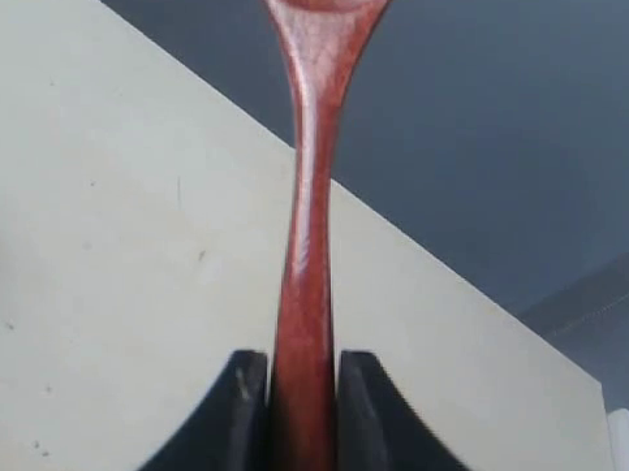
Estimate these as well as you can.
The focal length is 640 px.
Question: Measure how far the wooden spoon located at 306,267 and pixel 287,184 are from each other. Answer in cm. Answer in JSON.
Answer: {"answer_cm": 46.5}

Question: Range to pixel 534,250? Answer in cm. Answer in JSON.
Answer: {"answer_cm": 96.5}

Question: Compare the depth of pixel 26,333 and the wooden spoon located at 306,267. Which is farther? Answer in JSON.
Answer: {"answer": "pixel 26,333"}

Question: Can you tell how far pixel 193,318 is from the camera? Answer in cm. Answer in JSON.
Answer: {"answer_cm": 43.0}

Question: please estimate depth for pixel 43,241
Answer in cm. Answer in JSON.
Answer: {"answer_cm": 39.6}

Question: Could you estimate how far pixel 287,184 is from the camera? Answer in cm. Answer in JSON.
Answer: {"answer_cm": 57.5}

